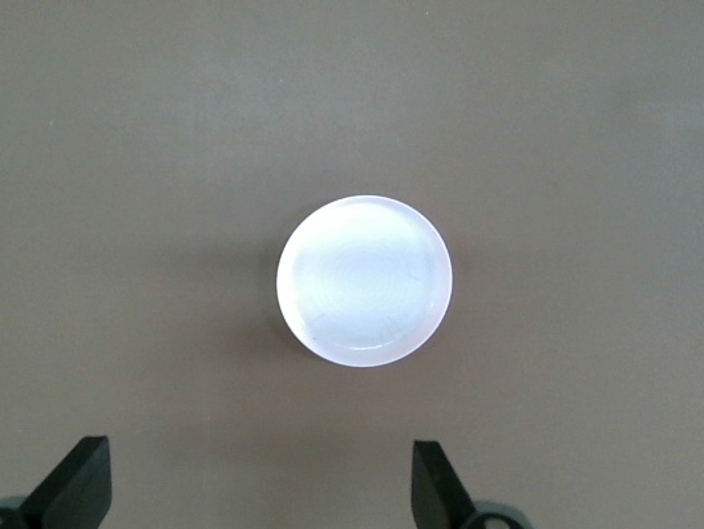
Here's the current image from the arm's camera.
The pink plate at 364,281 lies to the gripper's right.
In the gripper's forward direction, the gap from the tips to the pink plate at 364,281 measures 0.40 metres.
